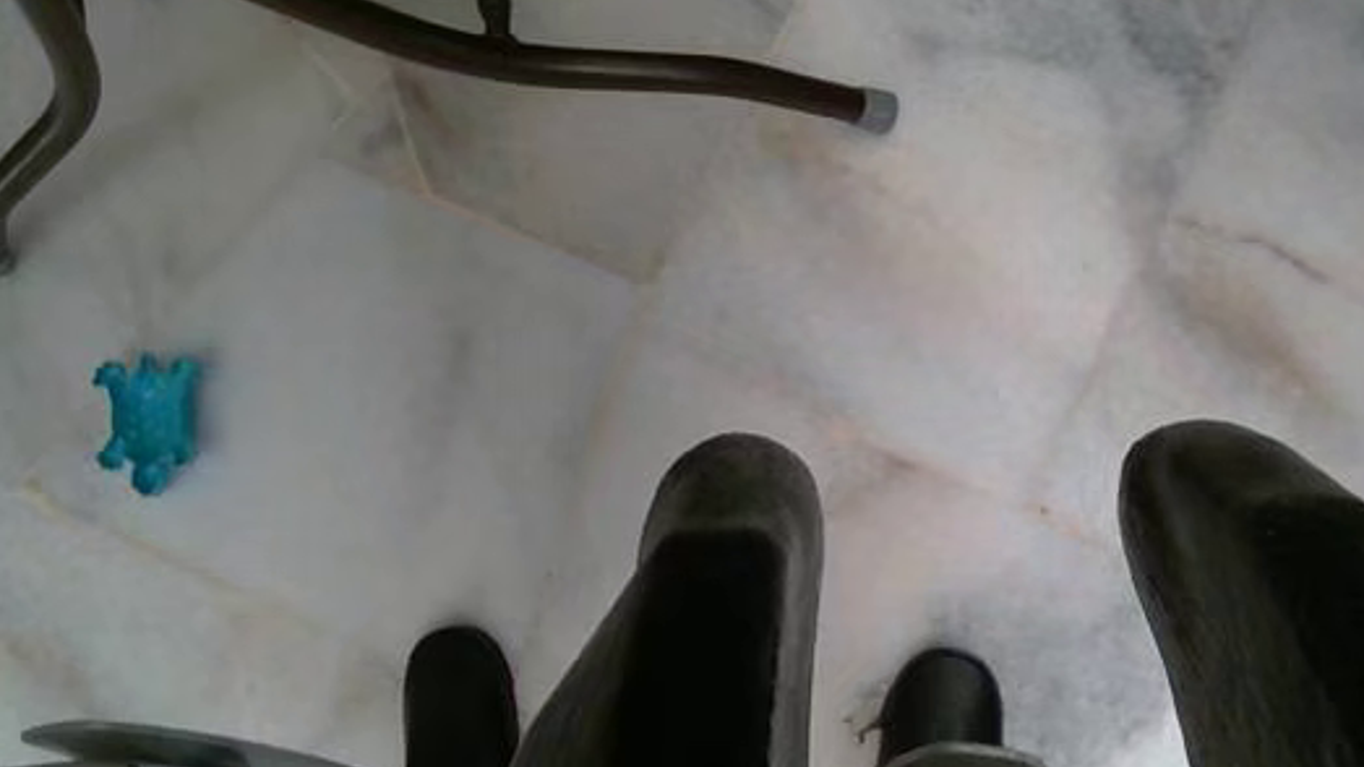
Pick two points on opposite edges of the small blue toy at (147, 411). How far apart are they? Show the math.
Actual size ≈ 8.8 cm
Edge pixels: (147, 356), (147, 494)
Size in the image = 494 - 356 = 138 px
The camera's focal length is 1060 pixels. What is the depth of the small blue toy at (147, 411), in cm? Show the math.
Distance from the camera = focal length × actual size / size in the image = 1060 × 8.8 / 138 = 67.6 cm
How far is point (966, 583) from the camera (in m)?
0.627
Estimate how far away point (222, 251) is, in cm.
67.8
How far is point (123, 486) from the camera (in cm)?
66.6
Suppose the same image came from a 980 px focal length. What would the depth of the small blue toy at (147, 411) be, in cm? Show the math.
Distance from the camera = focal length × actual size / size in the image = 980 × 8.8 / 138 = 62.5 cm
